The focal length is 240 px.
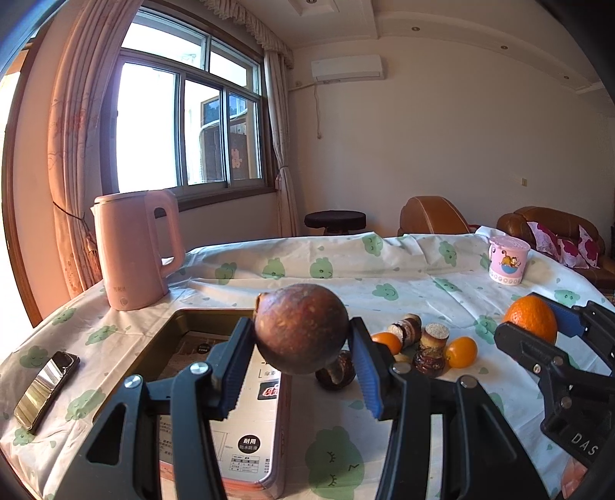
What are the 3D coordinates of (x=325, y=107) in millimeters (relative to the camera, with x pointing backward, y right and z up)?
(-2219, 280, 1745)

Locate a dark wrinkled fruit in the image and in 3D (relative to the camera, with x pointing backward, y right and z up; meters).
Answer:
(336, 373), at (-0.124, 0.021, -0.063)

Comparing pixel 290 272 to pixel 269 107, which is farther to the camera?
pixel 269 107

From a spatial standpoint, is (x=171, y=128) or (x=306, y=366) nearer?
(x=306, y=366)

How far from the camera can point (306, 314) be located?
10.1cm

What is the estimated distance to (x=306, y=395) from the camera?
0.649ft

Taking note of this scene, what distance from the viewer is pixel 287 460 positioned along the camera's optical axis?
13.2 cm

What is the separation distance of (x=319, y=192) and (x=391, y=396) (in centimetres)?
266.1

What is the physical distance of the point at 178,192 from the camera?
51.88 inches

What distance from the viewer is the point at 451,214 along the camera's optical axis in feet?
3.999

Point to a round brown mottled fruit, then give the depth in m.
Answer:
(302,333), 0.097 m

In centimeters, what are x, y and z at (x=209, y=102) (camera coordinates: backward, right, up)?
(-147.7, -74.2, 130.0)

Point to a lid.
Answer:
(511,242)

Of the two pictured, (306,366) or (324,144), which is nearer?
(306,366)

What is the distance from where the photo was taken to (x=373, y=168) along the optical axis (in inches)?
90.53

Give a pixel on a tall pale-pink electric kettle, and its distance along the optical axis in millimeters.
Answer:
(135,250), 346 millimeters

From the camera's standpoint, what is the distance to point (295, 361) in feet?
0.320

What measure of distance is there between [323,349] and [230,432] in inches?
5.47

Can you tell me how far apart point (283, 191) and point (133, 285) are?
216.0 centimetres

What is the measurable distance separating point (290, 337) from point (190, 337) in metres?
0.242

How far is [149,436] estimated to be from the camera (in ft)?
0.156

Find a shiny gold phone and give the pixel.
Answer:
(46, 385)
